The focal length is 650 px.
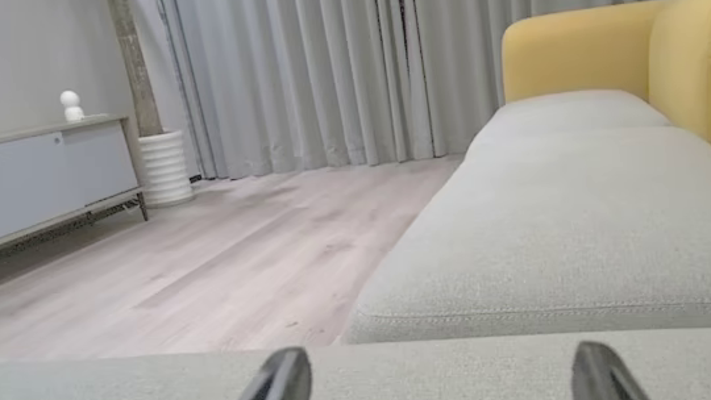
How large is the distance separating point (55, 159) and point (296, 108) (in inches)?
64.33

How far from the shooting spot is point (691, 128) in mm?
1643

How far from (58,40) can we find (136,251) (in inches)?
51.78

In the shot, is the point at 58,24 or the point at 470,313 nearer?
the point at 470,313

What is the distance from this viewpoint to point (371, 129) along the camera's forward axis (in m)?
4.016

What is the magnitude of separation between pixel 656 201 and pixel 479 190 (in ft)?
0.958

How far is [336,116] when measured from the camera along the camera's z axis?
13.346ft

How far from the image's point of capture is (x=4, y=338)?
6.114 feet

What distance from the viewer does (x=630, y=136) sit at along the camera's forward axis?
1.351 m

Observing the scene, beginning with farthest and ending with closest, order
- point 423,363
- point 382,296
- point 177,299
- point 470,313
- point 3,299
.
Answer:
point 3,299 → point 177,299 → point 382,296 → point 470,313 → point 423,363

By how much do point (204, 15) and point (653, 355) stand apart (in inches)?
161.22

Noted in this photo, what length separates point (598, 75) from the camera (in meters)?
2.691

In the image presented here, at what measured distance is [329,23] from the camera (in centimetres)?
395.5

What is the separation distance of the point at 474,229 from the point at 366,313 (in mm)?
206

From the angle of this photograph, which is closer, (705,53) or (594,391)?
(594,391)

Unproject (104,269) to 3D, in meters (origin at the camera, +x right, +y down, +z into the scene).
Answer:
(-0.912, 0.261, 2.480)

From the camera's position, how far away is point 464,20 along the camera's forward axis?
3736 millimetres

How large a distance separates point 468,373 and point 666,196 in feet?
1.790

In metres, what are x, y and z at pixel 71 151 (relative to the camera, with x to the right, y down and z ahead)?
(-1.153, -0.182, 2.871)

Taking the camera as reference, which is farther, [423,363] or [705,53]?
[705,53]

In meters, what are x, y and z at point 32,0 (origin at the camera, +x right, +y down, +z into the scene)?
(-1.451, -0.882, 3.292)

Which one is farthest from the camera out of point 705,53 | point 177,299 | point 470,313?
point 177,299

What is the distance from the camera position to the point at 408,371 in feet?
1.384
